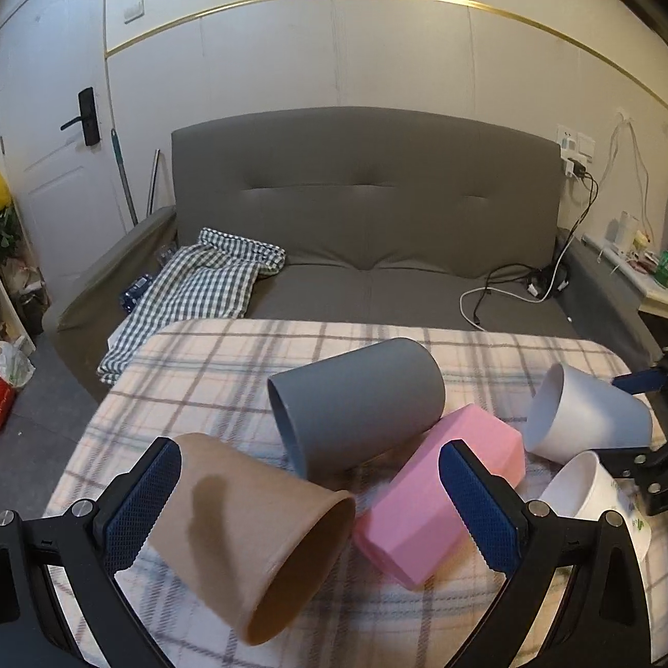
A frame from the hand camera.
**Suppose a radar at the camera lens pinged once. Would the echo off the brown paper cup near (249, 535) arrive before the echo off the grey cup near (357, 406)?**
yes

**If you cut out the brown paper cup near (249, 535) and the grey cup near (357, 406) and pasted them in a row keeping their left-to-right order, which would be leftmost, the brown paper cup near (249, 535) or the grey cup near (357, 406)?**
the brown paper cup

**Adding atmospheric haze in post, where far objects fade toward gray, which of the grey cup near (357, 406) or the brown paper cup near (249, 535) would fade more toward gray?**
the grey cup

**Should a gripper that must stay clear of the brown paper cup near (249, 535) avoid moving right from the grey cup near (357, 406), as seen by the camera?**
no

